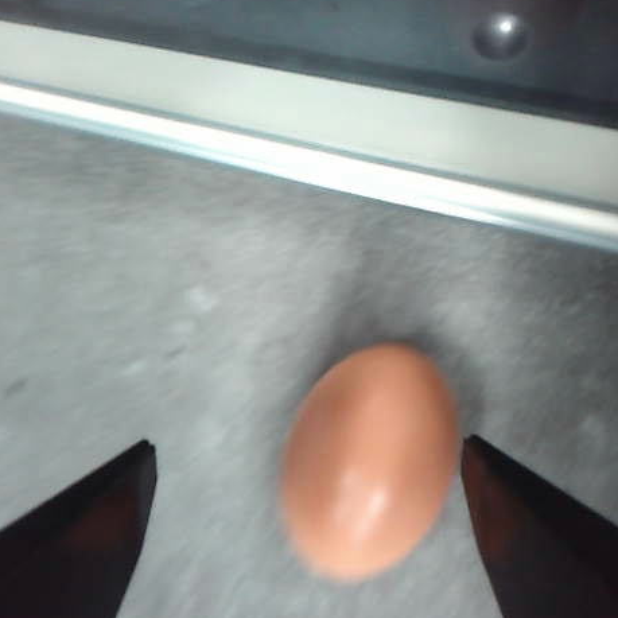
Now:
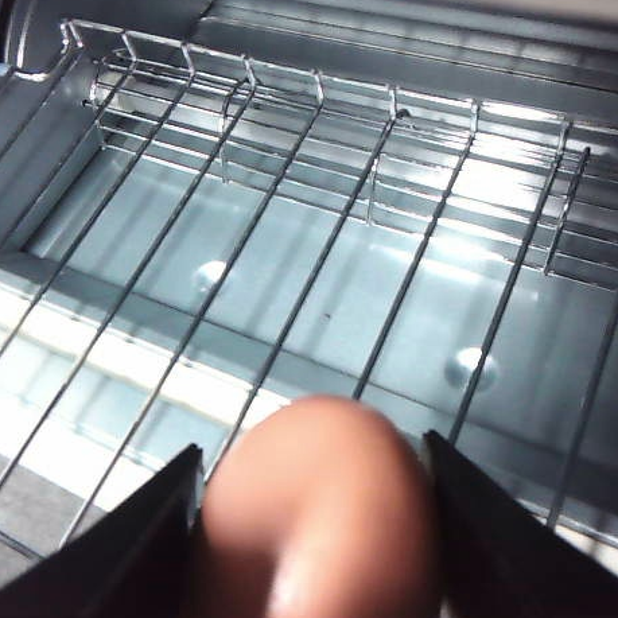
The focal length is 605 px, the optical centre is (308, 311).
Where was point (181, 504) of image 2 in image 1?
on the gripper
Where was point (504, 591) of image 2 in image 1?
on the gripper
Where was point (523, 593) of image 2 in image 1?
on the gripper
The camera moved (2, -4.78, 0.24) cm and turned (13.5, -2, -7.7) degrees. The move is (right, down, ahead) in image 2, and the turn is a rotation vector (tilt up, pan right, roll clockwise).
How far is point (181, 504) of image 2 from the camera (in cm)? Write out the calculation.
Match in image 1: it moves with the camera, so can't triangulate
Estimated depth ~ 9.8 cm
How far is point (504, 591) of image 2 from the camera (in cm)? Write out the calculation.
Match in image 1: it moves with the camera, so can't triangulate
Estimated depth ~ 7.5 cm
